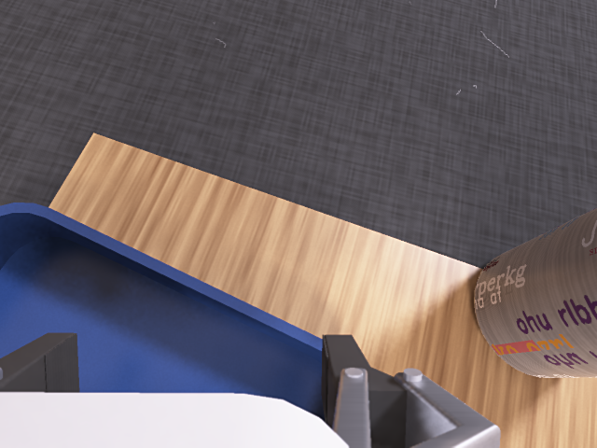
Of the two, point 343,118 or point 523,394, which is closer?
point 523,394

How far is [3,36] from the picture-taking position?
0.794 feet

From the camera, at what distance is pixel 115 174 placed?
0.222 metres

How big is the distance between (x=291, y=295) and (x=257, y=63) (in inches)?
5.67

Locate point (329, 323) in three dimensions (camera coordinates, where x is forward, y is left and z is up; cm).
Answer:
(20.9, -1.6, -4.9)

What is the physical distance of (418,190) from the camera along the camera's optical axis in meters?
0.243

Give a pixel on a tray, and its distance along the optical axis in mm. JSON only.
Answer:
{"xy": [143, 317], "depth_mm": 196}

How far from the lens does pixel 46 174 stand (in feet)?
0.712

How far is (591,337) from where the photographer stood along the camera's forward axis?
152 millimetres

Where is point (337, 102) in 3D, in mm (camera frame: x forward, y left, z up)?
(257, -24, 74)

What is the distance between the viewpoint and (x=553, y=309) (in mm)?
164

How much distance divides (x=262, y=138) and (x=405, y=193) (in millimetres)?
87

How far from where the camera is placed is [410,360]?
208 millimetres

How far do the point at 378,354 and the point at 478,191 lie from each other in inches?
4.49

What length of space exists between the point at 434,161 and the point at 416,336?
10.3 cm

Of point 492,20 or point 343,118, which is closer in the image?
point 343,118

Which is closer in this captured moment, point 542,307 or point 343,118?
point 542,307

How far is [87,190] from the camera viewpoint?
0.217 metres
